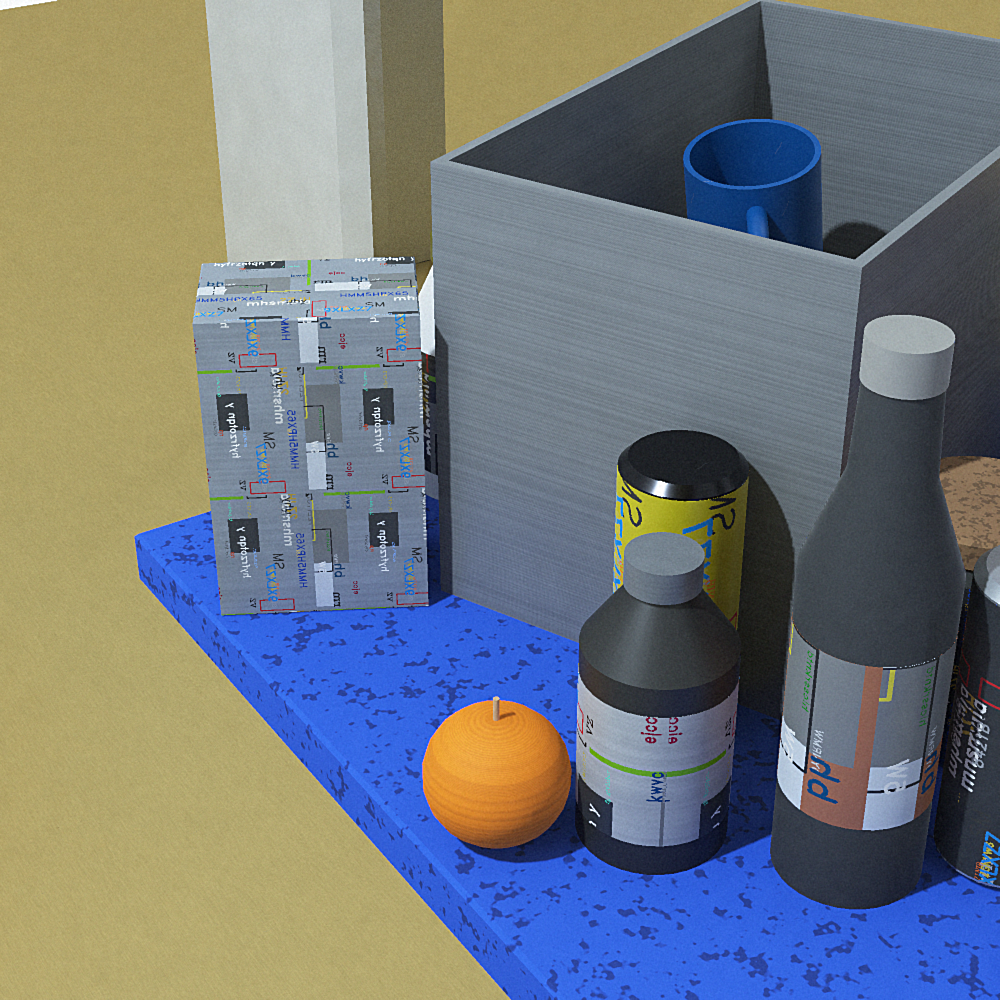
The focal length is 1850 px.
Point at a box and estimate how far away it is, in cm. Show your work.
Pixel: (313, 433)
Opposite edges: (304, 260), (316, 610)
Size in pixels = √((316 − 304)² + (610 − 260)²) = 350 px
True size ≈ 16.6 cm
Distance from the camera = focal length × true size / size in pixels = 1850 × 16.6 / 350 = 87.7 cm
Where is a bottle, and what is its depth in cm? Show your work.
Pixel: (656, 714)
Opposite edges: (651, 874), (664, 532)
Size in pixels = √((664 − 651)² + (874 − 532)²) = 342 px
True size ≈ 13.9 cm
Distance from the camera = focal length × true size / size in pixels = 1850 × 13.9 / 342 = 75.2 cm
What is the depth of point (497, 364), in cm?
81.7
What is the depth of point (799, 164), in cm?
93.6
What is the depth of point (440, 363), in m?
0.836
